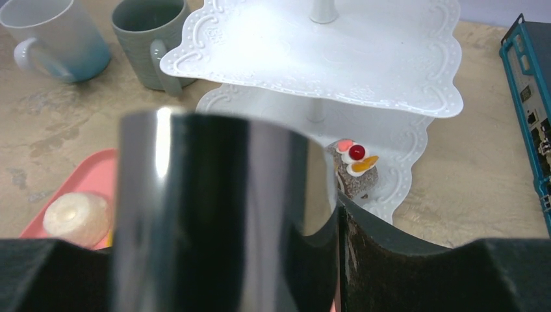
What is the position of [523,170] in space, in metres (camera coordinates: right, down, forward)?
(0.253, 0.010, 0.291)

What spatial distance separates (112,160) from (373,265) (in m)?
0.332

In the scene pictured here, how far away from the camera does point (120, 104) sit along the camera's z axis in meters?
0.366

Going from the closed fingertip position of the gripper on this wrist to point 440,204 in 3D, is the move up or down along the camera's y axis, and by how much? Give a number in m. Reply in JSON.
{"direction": "down", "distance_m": 0.028}

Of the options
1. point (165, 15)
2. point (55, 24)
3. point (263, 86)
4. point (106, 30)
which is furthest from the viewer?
point (106, 30)

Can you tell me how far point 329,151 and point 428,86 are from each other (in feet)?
0.344

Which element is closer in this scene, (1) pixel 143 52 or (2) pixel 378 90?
(2) pixel 378 90

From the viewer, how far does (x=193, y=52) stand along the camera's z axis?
0.670 ft

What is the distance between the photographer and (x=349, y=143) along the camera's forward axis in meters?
0.249

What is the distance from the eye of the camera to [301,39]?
21.3 centimetres

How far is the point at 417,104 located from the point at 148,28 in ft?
1.195

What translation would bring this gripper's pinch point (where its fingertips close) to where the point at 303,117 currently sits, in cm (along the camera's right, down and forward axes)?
(2.8, -6.7, 18.6)

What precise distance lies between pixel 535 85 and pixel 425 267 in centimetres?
38.3

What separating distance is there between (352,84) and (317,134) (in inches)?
5.34

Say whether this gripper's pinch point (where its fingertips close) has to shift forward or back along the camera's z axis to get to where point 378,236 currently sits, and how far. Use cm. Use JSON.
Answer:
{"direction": "back", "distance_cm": 7.0}

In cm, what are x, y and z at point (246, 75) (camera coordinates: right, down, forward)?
(-2.3, -5.8, 19.2)

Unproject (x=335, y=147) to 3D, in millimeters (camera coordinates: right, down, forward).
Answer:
(50, -12, 259)

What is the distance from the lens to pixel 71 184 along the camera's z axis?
299mm

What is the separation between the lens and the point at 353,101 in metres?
0.169

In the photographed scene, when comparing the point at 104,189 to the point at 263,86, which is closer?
the point at 263,86

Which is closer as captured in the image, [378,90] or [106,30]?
[378,90]

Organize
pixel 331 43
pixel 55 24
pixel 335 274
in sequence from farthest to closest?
pixel 55 24
pixel 331 43
pixel 335 274

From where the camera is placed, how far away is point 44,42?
32.7cm

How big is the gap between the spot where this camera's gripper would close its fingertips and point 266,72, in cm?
9.1

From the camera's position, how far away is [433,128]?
1.060 ft

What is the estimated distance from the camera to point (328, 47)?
0.206m

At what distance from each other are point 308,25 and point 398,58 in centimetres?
7.4
